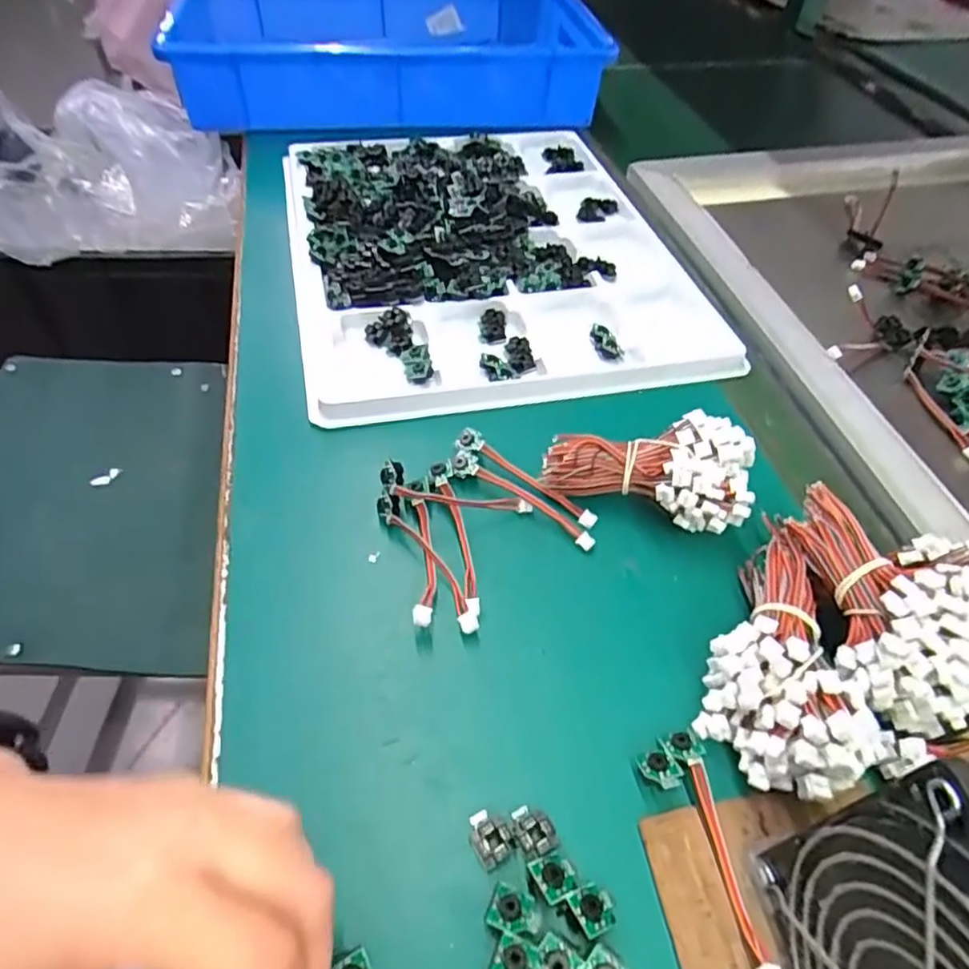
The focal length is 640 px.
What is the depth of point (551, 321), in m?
0.483
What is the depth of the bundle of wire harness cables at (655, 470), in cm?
33.6
